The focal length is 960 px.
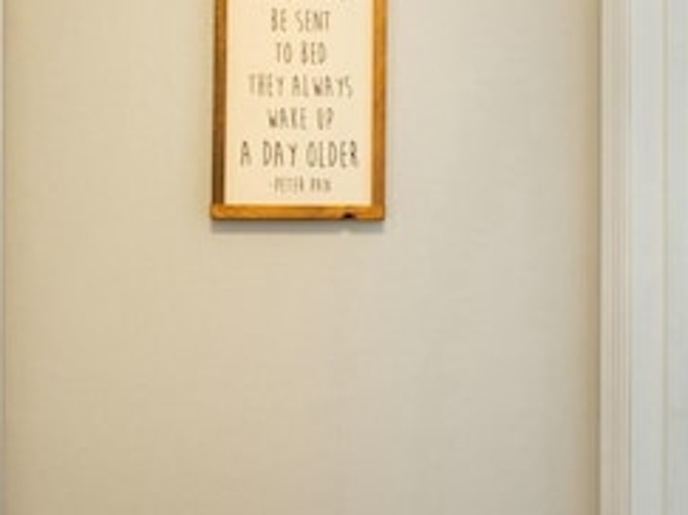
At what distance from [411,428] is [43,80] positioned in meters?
0.64

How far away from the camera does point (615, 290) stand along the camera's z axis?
120cm

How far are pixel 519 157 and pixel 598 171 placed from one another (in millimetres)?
100

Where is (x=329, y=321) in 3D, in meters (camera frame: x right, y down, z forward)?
(-0.02, 0.08, 1.23)

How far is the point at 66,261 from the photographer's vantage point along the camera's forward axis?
121cm

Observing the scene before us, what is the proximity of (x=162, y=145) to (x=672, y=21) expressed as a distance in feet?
2.10

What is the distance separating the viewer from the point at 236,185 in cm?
122

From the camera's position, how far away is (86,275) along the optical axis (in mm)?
1208

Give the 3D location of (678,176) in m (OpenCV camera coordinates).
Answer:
(0.40, -0.09, 1.20)

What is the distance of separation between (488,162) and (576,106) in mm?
130

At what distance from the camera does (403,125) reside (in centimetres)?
125

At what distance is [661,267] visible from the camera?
1.19 m

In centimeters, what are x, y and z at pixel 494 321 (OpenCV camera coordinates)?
(19, 8, 124)

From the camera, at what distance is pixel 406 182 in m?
1.25

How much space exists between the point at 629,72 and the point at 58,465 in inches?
33.7

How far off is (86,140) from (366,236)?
375 millimetres

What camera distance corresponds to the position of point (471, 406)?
1223 millimetres

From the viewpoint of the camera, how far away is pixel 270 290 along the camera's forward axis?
4.02 ft
